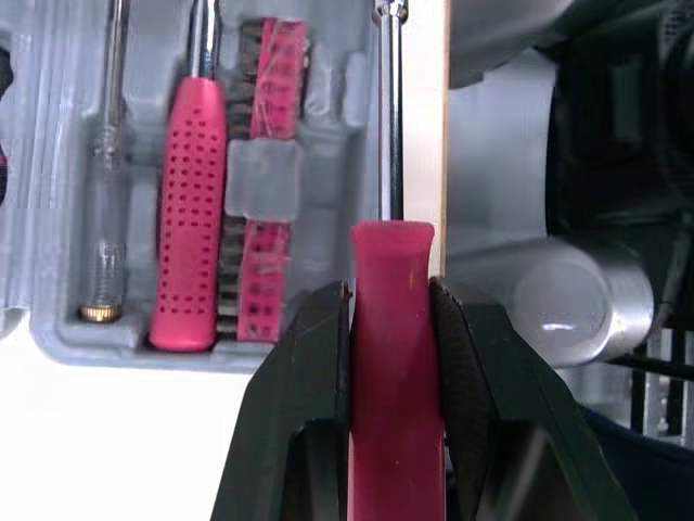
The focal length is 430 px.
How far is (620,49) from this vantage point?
0.857 feet

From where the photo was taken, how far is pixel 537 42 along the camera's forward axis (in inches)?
12.24

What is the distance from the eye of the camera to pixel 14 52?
0.469 feet

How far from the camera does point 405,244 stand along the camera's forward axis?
0.280ft

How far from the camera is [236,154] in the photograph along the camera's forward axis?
160mm

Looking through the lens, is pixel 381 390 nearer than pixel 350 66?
Yes

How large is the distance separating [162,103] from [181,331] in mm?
84

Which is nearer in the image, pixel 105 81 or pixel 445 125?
pixel 105 81

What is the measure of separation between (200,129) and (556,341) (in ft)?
0.810

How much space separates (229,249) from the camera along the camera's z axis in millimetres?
162

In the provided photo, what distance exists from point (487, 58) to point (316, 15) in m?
0.213

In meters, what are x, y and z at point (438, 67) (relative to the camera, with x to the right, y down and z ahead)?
(0.039, -0.085, 0.192)

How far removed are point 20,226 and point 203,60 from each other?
87mm

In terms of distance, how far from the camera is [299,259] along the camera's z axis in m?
0.169

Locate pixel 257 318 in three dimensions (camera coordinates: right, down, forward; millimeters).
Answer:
(-35, 23, 159)

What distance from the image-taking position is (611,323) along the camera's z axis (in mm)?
261

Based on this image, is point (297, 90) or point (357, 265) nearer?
point (357, 265)
